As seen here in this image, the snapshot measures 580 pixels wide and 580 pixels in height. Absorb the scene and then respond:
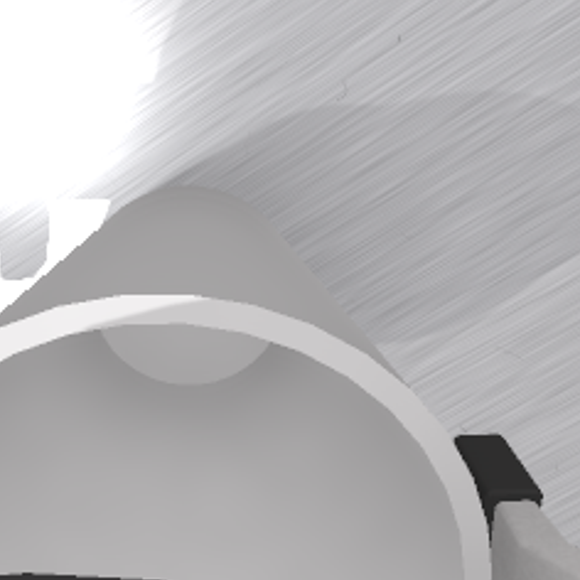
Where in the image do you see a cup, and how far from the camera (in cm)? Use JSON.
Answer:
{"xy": [180, 441], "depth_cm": 17.3}

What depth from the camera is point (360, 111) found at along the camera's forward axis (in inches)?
7.16

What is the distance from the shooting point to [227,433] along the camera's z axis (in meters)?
0.174

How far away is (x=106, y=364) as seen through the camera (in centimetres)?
18.3

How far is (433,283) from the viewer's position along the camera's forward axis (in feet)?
0.644

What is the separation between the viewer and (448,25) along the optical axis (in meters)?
0.178

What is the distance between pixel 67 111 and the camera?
6.91 inches
